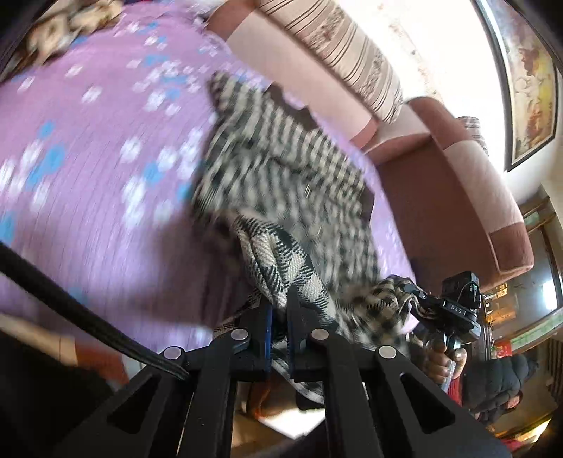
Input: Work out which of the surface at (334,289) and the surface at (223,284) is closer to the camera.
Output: The surface at (223,284).
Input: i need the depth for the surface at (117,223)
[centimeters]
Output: 14.2 cm.
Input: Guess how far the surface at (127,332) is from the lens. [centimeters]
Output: 12.3 cm.
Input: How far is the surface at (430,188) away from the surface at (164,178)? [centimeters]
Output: 97.2 cm.
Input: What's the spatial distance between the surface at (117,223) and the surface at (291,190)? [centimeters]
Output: 25.4 cm.
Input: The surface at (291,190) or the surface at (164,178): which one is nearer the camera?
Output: The surface at (164,178).
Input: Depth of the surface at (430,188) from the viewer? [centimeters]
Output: 76.3 cm.
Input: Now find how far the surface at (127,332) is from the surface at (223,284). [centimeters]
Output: 10.1 cm.
